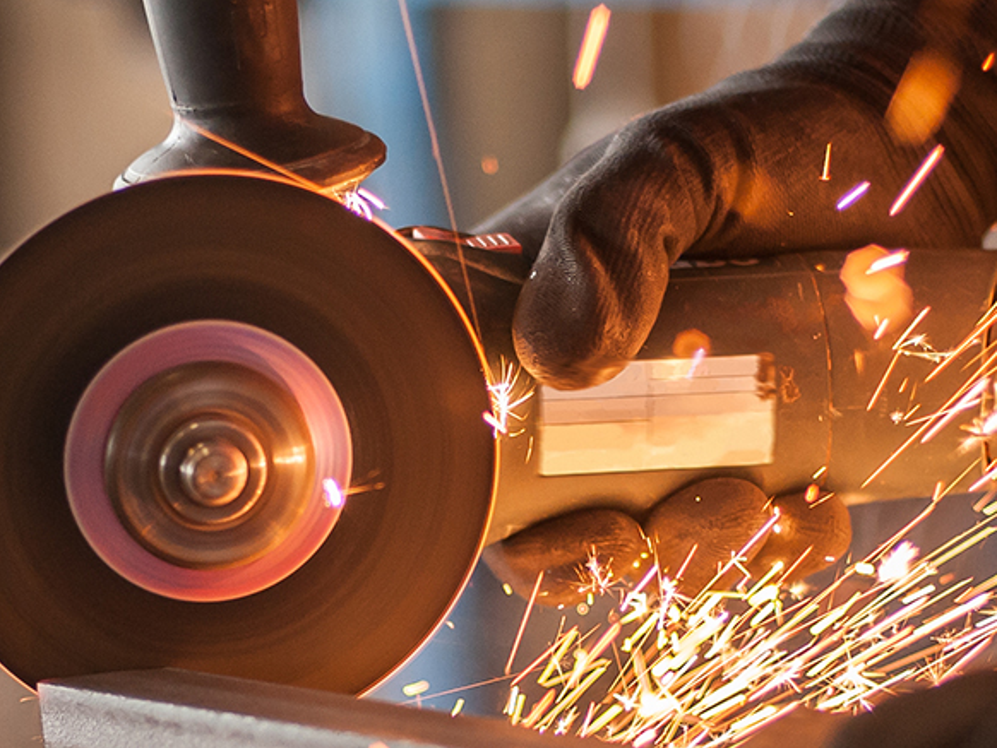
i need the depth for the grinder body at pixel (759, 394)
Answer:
39.8 centimetres
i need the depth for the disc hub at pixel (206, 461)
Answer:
35.0 centimetres
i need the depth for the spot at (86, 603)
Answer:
35.3 centimetres
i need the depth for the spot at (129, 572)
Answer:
35.6 centimetres
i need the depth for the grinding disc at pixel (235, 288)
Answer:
35.6 centimetres
